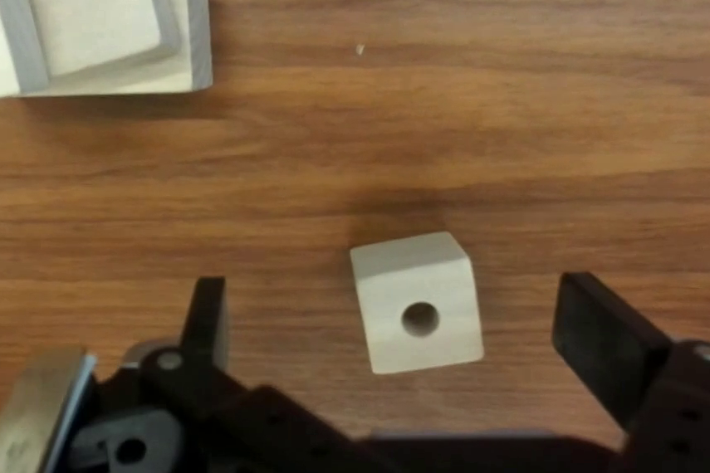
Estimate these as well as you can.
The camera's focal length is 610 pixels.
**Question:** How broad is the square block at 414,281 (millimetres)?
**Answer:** 30 mm.

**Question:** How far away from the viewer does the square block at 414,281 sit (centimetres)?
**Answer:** 15.7 cm.

